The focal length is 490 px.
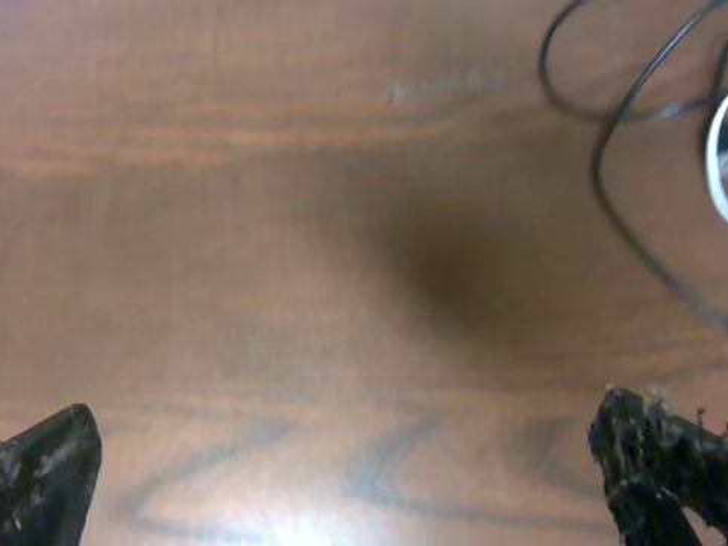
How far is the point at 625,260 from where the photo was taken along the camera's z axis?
0.306 metres

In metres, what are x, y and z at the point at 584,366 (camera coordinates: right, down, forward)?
(0.126, 0.053, 0.289)

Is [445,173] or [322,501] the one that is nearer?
[322,501]

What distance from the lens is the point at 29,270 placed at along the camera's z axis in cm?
32.3

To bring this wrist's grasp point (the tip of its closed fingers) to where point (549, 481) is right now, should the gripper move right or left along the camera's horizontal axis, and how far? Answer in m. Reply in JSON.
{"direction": "right", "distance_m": 0.106}

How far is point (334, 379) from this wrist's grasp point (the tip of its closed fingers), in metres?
0.201

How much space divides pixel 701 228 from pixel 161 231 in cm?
34.3

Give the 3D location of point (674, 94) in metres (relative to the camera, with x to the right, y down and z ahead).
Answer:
(0.206, -0.119, 0.337)

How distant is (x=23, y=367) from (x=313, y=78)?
0.279 metres

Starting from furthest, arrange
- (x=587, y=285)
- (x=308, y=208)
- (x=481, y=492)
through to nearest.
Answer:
(x=308, y=208)
(x=587, y=285)
(x=481, y=492)

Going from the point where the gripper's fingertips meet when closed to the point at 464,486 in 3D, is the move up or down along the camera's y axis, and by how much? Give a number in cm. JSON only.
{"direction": "down", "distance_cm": 8.3}

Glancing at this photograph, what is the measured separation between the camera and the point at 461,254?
0.312m

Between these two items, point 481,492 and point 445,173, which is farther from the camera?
point 445,173

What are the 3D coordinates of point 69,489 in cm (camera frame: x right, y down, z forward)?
(-5.1, 3.7, 8.1)

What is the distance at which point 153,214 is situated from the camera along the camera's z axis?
0.330 meters

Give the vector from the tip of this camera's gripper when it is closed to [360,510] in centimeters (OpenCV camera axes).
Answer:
(0.4, 9.7, 17.7)

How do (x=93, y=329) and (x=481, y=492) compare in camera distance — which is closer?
(x=481, y=492)

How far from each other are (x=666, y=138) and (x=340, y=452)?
28.6cm

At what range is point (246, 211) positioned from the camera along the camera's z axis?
328 millimetres

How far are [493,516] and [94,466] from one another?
9.24 inches

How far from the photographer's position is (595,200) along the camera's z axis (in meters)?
0.318

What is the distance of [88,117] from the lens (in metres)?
0.356

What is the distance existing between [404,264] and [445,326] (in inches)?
1.81

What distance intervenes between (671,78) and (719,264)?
5.20 inches

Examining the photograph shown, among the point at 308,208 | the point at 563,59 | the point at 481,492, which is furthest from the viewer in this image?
the point at 563,59

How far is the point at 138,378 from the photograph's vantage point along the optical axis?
29.8 centimetres

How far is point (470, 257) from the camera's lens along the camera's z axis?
311mm
